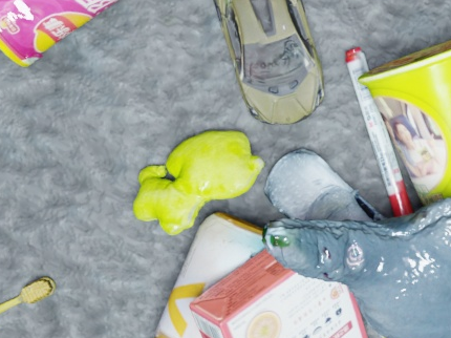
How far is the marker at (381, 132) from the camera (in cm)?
76.3
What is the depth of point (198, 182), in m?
0.723
